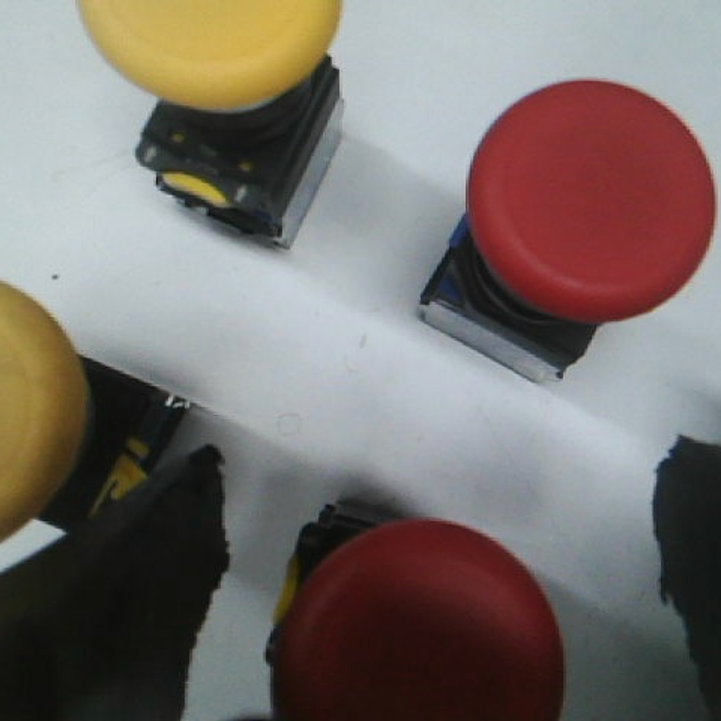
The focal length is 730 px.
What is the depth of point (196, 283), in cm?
17.5
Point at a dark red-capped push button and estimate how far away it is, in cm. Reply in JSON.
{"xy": [422, 624], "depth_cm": 9.6}
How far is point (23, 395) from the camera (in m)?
0.095
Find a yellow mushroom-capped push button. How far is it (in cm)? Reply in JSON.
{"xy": [23, 374], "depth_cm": 9.6}
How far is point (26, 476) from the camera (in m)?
0.094
